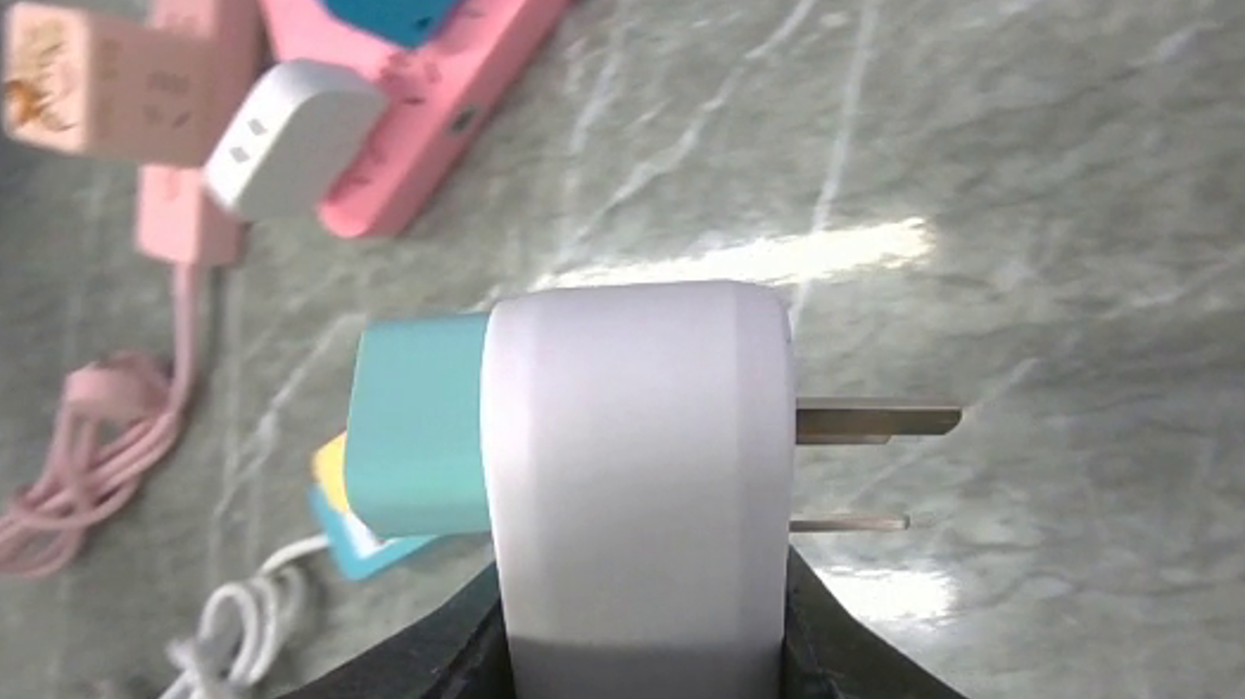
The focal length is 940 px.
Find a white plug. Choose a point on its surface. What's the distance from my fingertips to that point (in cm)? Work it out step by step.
Where the fingertips would meet: pixel (653, 556), depth: about 14.9 cm
White plug: pixel (302, 124), depth: about 33.1 cm
Forward = object depth - fingertip depth = 33.1 - 14.9 = 18.2 cm
Right of the fingertips: about -13.1 cm
Down from the fingertips: about -13.1 cm
Total distance = sqrt(forward^2 + right^2 + down^2) = sqrt(18.2^2 + (-13.1)^2 + (-13.1)^2) = 26.0 cm
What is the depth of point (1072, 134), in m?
0.291
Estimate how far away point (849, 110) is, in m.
0.321
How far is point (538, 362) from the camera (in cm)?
9.6
